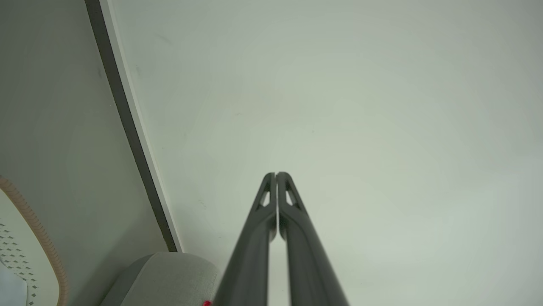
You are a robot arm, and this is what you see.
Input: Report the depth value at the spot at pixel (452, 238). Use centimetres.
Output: 85
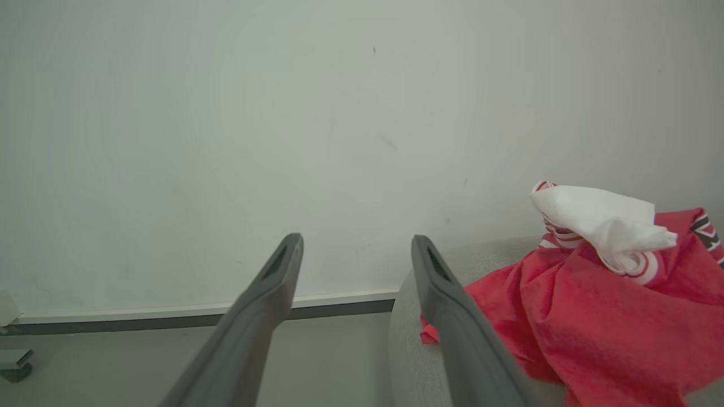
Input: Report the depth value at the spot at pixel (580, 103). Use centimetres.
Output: 51
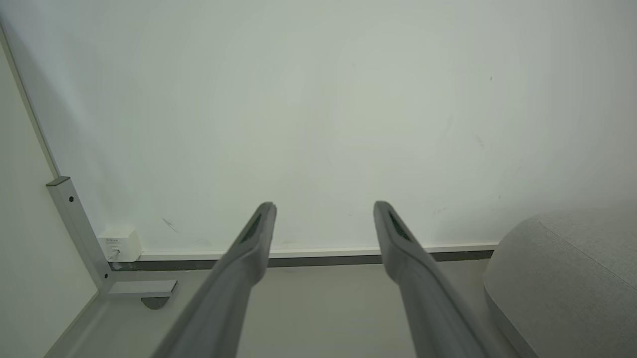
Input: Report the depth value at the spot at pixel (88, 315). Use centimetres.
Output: 58
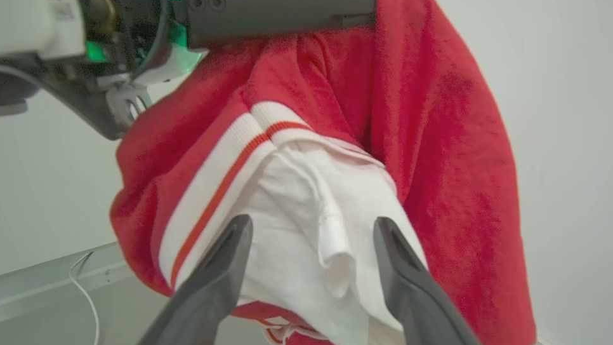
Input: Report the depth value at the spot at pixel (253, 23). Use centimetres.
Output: 11
